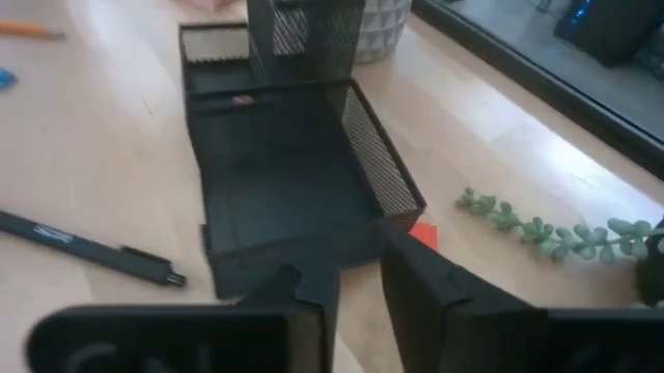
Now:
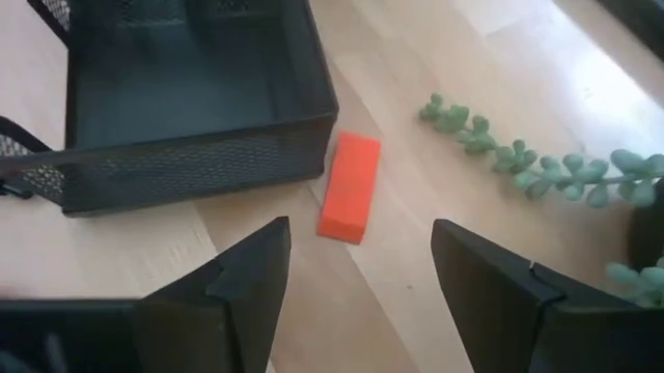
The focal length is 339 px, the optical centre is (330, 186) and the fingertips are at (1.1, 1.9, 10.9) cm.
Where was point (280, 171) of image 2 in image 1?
[373, 253]
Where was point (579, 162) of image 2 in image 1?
[586, 229]
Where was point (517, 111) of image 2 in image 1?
[527, 195]
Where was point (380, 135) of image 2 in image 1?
[433, 220]
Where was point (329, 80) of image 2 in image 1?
[416, 186]
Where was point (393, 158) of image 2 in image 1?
[446, 237]
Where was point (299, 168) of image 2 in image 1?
[382, 251]
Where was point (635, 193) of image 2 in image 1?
[633, 249]
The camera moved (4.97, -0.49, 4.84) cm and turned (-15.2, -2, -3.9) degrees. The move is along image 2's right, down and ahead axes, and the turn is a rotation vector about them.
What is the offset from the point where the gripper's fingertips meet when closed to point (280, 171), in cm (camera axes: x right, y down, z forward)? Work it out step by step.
In image 1: (373, 253)
Lens distortion: small
Corrected for the turn = (373, 253) rotated by (15.2, 2, 3.9) degrees = (383, 165)
Disparity in x = 383 - 280 = 103 px
Pixels from centre = 383 - 330 = 53 px
Depth = (focal length · move right - pixels from centre · move ahead) / disparity = (339 · 4.97 - 53 · 4.84) / 103 = (1684.83 - 256.52) / 103 = 1428.31 / 103 = 13.9 cm
Right of the camera = (x - centre x) · depth / focal length = (280 - 330) · 13.9 / 339 = -2.1 cm
Down from the camera = (y - centre y) · depth / focal length = (171 - 186) · 13.9 / 339 = -0.6 cm
Offset = (right, down, depth) - fingertips = (-2.1, -0.6, 13.9) - (1.1, 1.9, 10.9) = (-3.2, -2.5, 3.0) cm
Is that point where the fingertips would close? no
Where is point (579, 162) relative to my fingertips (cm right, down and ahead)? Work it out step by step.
In image 1: (586, 229)
Lens distortion: small
Corrected for the turn = (586, 229) rotated by (15.2, 2, 3.9) degrees = (603, 157)
Disparity in x = 603 - 579 = 24 px
Pixels from centre = 603 - 330 = 273 px
Depth = (focal length · move right - pixels from centre · move ahead) / disparity = (339 · 4.97 - 273 · 4.84) / 24 = (1684.83 - 1321.32) / 24 = 363.51 / 24 = 15.1 cm
Right of the camera ≈ 11.3 cm
Down from the camera ≈ -1.1 cm
Offset = (right, down, depth) - fingertips = (11.3, -1.1, 15.1) - (1.1, 1.9, 10.9) = (10.2, -3.0, 4.2) cm
Is that point where the fingertips would close? no
